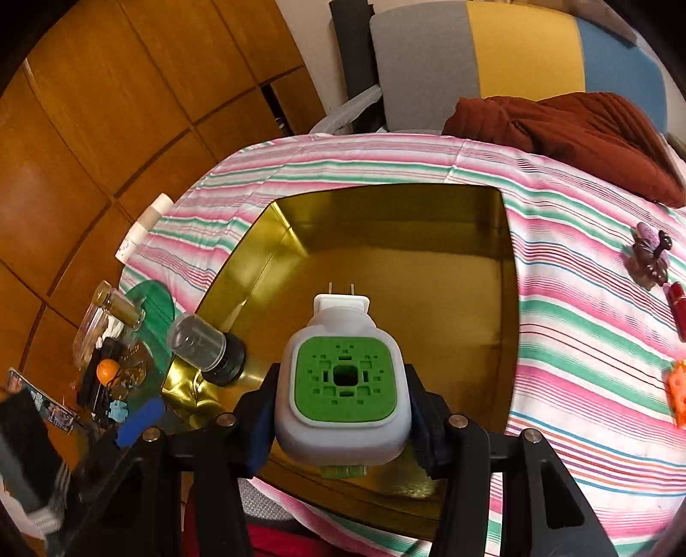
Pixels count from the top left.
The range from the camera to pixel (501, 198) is 19 centimeters.
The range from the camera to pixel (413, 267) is 24 centimeters.
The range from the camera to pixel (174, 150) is 65 centimeters.
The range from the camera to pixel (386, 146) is 40 centimeters.
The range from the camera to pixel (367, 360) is 9 centimeters.
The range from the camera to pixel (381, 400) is 8 centimeters.
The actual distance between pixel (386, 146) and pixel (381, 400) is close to 44 centimeters.
